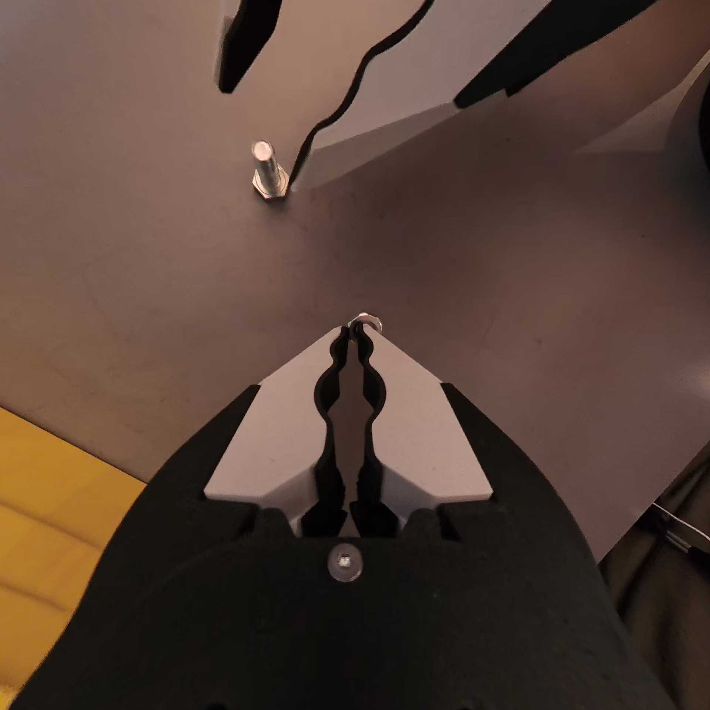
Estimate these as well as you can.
| point (662, 342) depth estimate | 21.7 centimeters |
| farther from camera (point (697, 226) vs point (338, 102)) | Point (697, 226) |
| point (483, 309) camera depth | 19.0 centimeters |
| point (107, 277) distance to camera | 15.2 centimeters |
| point (554, 161)/point (238, 399) closer to camera | Point (238, 399) |
| distance between point (238, 399) and point (554, 161) | 22.1 centimeters |
